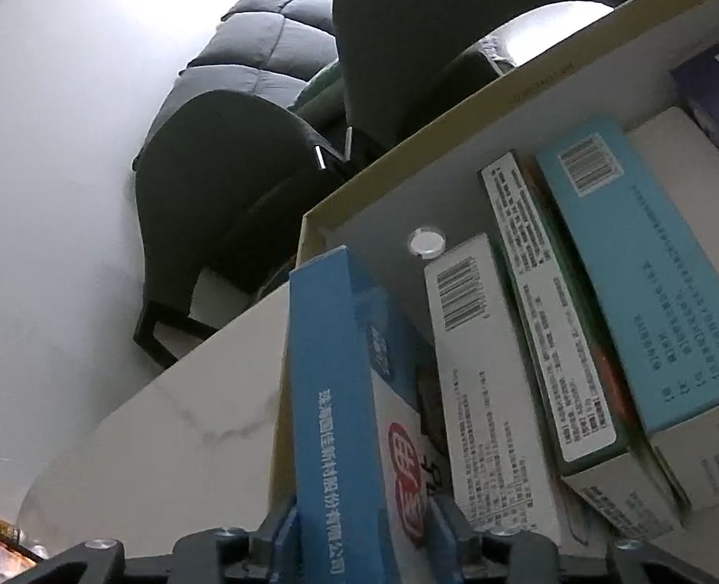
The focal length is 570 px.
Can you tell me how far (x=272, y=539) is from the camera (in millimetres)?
100

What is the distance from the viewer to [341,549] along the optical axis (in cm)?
11.0

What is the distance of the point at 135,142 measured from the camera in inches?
53.87

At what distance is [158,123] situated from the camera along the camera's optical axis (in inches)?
53.41

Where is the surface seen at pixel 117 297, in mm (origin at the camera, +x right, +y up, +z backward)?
(-478, -1, -1075)

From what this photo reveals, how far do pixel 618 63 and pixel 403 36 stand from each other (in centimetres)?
75.3

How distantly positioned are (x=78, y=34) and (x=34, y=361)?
1.05 metres

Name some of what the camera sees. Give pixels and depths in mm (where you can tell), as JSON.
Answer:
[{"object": "barcode", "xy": [462, 293], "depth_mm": 206}, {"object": "small white round sticker", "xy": [427, 241]}, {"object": "glossy teal box", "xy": [652, 272], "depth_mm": 159}, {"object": "thin green-edged box", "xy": [560, 333], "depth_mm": 160}, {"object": "tan open-top cardboard carton", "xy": [514, 87], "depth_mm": 211}]

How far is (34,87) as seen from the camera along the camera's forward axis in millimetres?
1163

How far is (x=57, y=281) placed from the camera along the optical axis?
3.206ft

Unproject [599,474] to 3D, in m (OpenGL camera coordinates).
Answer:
(0.062, -0.045, -0.133)

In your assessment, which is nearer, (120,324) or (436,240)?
(436,240)

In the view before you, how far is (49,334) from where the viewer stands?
2.981 ft

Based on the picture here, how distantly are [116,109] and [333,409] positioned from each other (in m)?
1.49

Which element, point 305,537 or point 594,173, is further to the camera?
point 594,173

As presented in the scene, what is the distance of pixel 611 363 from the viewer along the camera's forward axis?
155 millimetres

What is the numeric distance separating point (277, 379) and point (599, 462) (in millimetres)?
308

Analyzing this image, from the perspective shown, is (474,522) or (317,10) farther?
(317,10)
